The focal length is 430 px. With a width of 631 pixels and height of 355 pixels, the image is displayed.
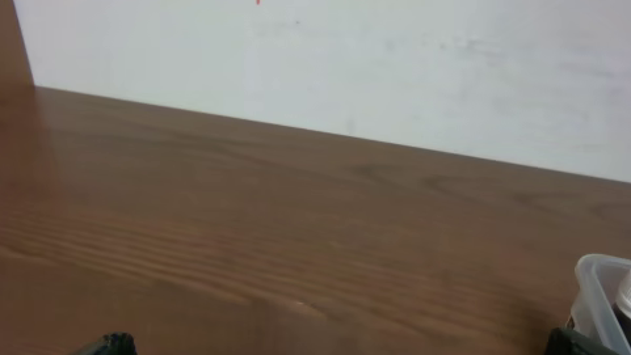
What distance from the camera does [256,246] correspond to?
38.8 centimetres

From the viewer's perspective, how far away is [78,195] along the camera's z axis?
43.6cm

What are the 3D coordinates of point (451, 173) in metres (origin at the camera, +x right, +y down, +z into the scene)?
(0.180, -0.005, 0.557)

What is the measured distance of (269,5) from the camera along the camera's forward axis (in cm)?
57.1

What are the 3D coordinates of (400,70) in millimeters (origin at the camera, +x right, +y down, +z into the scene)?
(114, -143, 573)

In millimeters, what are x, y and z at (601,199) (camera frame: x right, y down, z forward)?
(368, 28, 530)

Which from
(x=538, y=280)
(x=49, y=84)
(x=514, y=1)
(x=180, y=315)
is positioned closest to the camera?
(x=180, y=315)

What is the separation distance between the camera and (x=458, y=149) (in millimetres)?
608

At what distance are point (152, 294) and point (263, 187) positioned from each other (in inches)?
7.32

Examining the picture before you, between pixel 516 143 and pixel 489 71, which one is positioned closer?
pixel 489 71

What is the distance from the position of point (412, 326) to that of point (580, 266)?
5.04 inches

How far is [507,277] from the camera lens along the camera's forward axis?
1.244 ft

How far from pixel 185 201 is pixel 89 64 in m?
0.36

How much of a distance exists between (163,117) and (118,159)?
14.1 cm

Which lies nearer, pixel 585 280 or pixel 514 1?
pixel 585 280

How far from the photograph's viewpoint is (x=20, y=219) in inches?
15.54

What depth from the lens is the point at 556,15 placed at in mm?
508

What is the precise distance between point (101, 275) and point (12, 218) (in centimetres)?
12.8

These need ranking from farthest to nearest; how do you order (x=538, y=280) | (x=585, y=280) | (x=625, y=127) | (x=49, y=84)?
1. (x=49, y=84)
2. (x=625, y=127)
3. (x=538, y=280)
4. (x=585, y=280)

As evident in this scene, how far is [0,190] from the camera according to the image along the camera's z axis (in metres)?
0.43

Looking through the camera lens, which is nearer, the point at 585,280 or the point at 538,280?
the point at 585,280

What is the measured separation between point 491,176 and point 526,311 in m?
0.25

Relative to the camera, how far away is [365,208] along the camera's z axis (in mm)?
462
